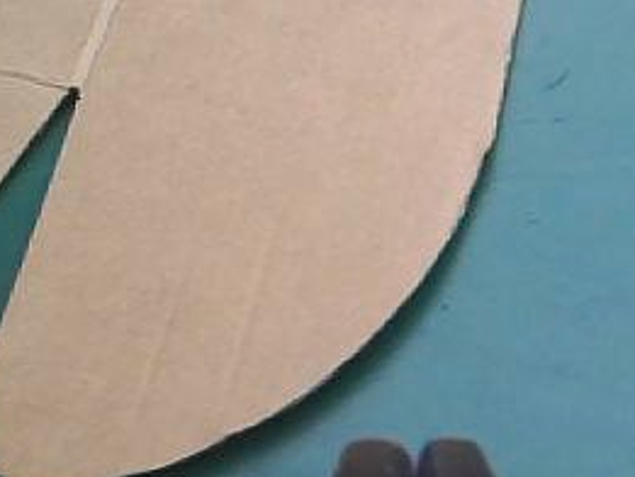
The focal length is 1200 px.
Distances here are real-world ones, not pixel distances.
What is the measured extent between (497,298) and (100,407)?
0.085 metres

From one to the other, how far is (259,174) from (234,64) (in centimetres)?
3.0

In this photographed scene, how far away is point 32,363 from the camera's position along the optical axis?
255 mm

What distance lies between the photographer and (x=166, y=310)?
0.258 m

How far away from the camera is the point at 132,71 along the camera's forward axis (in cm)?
28.4

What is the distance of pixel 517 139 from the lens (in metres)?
0.267

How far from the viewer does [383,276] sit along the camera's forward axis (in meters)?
0.256

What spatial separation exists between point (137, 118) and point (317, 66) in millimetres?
43

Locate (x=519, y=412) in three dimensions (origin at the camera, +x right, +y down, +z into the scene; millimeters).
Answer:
(41, 35, 241)

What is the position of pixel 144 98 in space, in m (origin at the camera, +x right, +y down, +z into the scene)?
(-0.040, -0.032, 0.280)

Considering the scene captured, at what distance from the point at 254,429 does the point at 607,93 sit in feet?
0.358

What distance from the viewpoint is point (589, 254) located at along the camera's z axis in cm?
25.4

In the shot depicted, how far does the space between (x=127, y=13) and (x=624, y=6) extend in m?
0.118

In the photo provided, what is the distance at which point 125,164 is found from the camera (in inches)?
10.76

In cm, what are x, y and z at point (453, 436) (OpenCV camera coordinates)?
(2.7, 4.0, 24.0)

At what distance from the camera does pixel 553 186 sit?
0.261 metres

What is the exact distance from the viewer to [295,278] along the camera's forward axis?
0.257 metres

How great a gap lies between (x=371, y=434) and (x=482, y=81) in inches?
3.40
